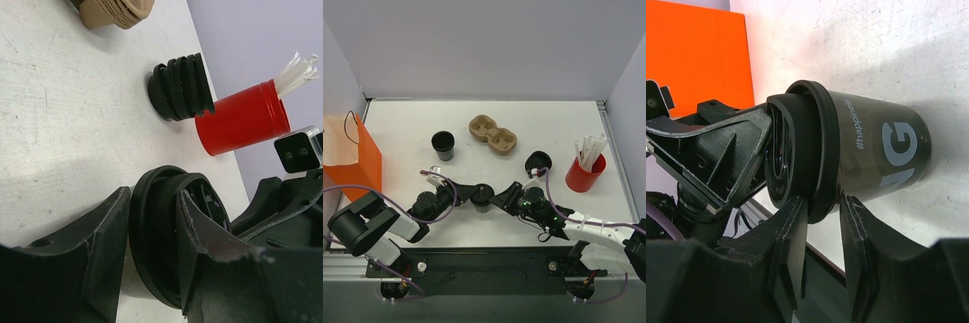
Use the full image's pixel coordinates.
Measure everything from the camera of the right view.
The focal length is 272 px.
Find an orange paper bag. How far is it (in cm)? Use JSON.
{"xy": [675, 54], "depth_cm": 47.8}
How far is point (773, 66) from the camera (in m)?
0.441
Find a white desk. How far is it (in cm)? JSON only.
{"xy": [965, 75], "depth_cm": 17.1}
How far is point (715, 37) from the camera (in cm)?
51.6
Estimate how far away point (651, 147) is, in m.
0.226
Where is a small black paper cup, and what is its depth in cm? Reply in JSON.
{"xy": [882, 154], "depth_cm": 16.0}
